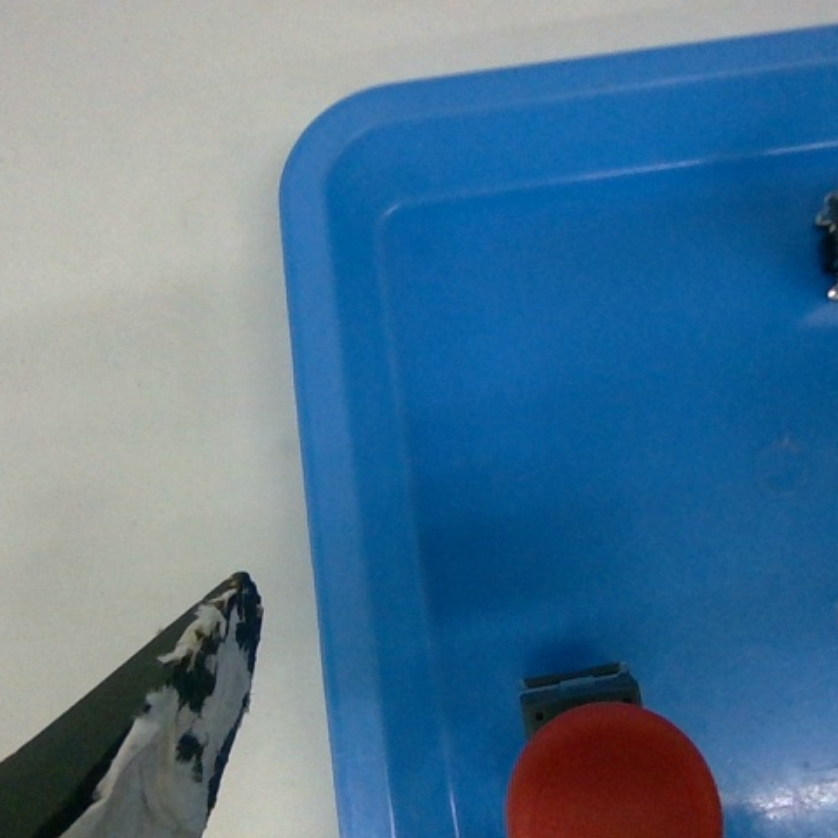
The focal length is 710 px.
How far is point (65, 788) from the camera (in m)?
0.06
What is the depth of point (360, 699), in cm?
17.6
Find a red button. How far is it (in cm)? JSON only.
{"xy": [613, 793], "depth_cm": 12.8}
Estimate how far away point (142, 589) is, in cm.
21.3
